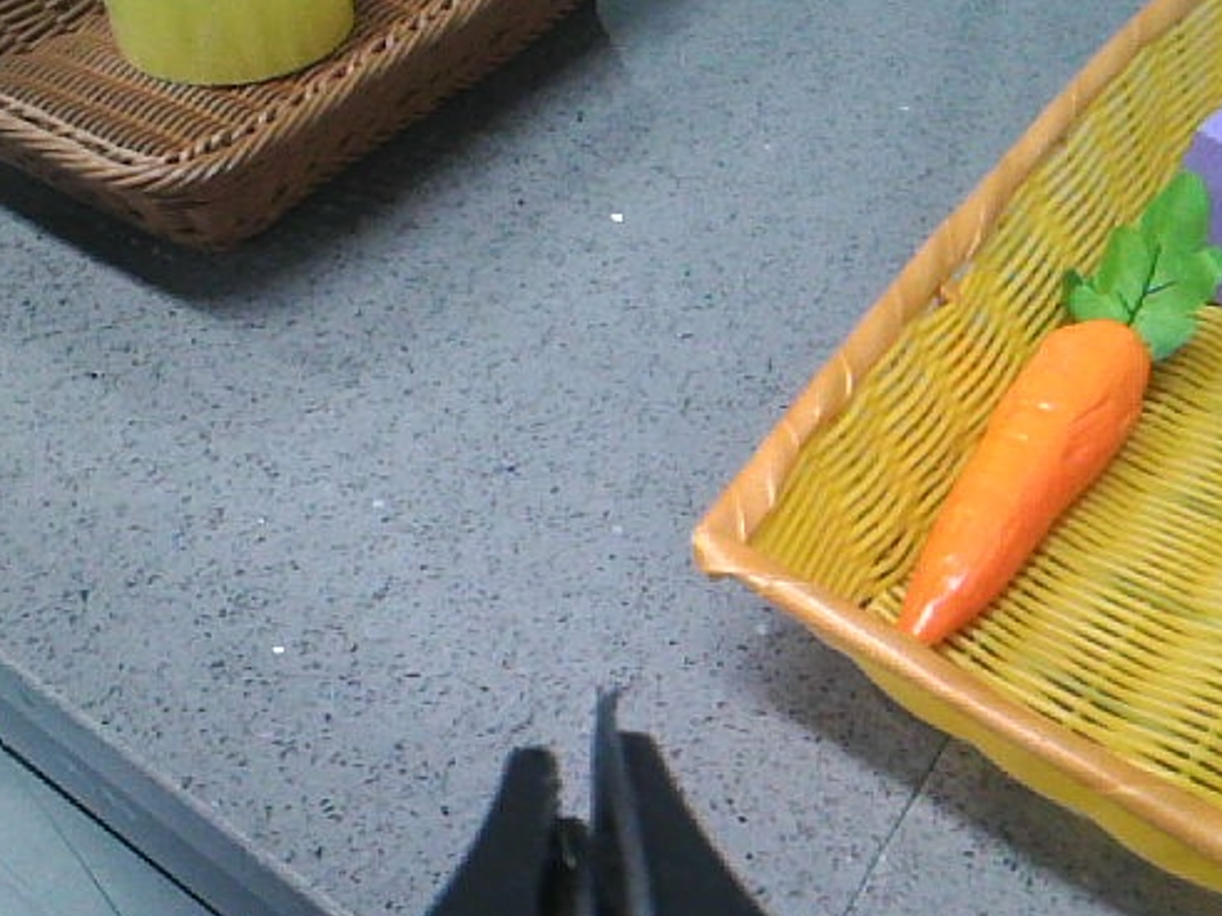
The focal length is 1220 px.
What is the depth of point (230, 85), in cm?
54.8
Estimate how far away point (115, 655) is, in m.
0.370
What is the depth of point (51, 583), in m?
0.388
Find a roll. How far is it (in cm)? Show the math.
Location: (207, 8)
Edges: (108, 9), (352, 9)
Span in the image = 352 − 108 = 244 px
True span ≈ 10.5 cm
Distance from the camera = focal length × true span / span in the image = 1220 × 10.5 / 244 = 52.5 cm
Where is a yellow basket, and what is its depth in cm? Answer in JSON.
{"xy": [1163, 675], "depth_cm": 35.3}
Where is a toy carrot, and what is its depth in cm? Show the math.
Location: (1063, 419)
Edges: (1015, 381), (1121, 447)
Span in the image = √((1121 − 1015)² + (447 − 381)²) = 125 px
True span ≈ 3.7 cm
Distance from the camera = focal length × true span / span in the image = 1220 × 3.7 / 125 = 36.1 cm
